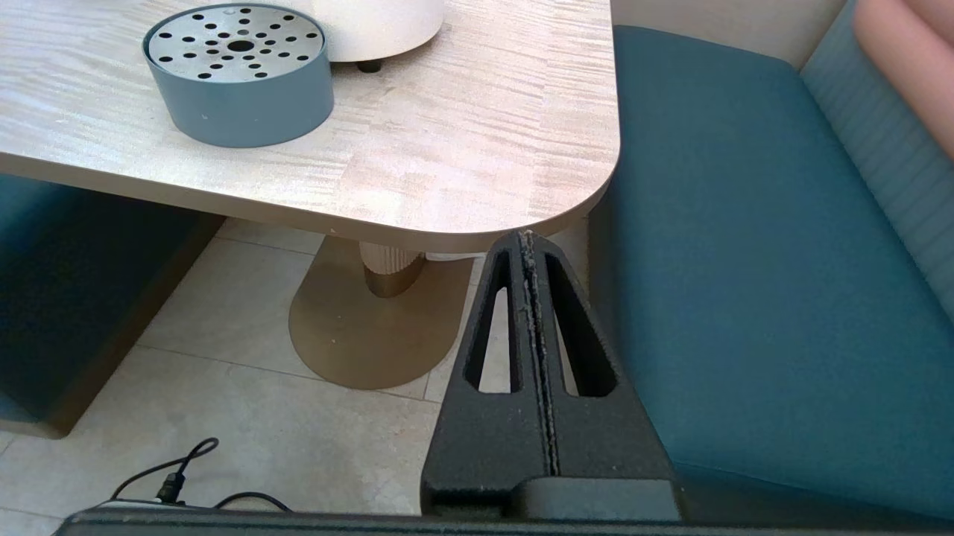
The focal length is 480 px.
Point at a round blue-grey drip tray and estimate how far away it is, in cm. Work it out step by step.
Location: (241, 74)
Edges: (157, 87), (329, 62)
Apparent span = sqrt((329 - 157)^2 + (87 - 62)^2) = 174 px
True span ≈ 11.3 cm
Depth = focal length * true span / apparent span = 480 * 11.3 / 174 = 31.2 cm
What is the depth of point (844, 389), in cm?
63.7
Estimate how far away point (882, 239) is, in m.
0.851
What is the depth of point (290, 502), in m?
0.858
